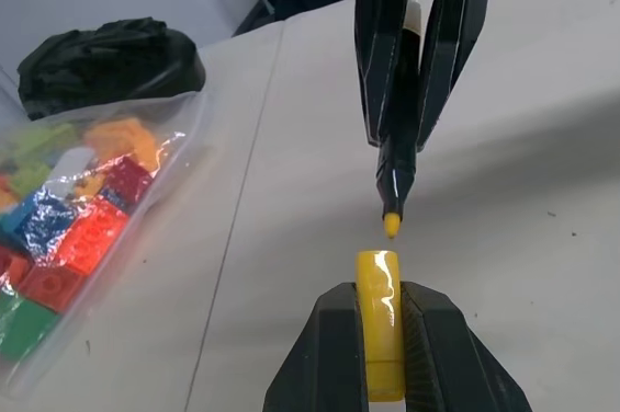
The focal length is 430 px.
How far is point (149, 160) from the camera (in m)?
0.39
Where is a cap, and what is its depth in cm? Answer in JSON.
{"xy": [380, 318], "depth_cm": 9.2}
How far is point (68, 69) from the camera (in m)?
0.46
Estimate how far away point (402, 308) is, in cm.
9.2
